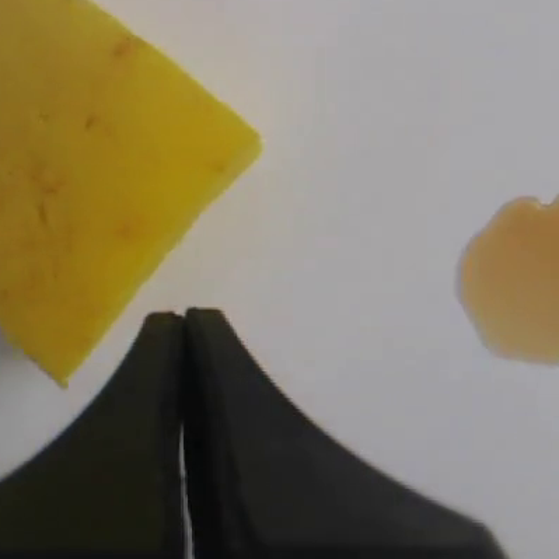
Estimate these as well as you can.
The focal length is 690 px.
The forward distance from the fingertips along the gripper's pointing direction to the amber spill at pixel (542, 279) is 11.3 centimeters.
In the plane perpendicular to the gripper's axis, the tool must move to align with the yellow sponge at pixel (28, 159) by 4.7 centimeters left and 1.2 centimeters up.
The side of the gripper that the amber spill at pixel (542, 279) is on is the right.
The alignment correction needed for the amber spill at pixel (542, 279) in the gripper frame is 12.3 centimeters right and 3.5 centimeters down.
